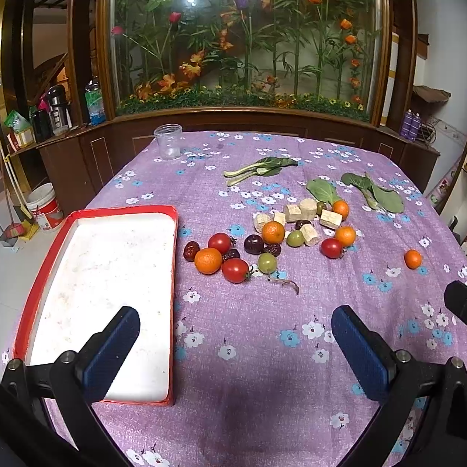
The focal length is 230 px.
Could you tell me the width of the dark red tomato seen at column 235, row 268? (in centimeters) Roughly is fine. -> ~3 cm
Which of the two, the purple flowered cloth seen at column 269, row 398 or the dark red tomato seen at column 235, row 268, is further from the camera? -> The dark red tomato
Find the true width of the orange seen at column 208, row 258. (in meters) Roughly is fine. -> ~0.04 m
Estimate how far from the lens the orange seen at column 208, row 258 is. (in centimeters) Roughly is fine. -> ~29 cm
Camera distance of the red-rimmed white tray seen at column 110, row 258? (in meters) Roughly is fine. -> ~0.30 m
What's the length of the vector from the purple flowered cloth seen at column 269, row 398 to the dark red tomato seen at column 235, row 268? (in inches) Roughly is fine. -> ~6 in
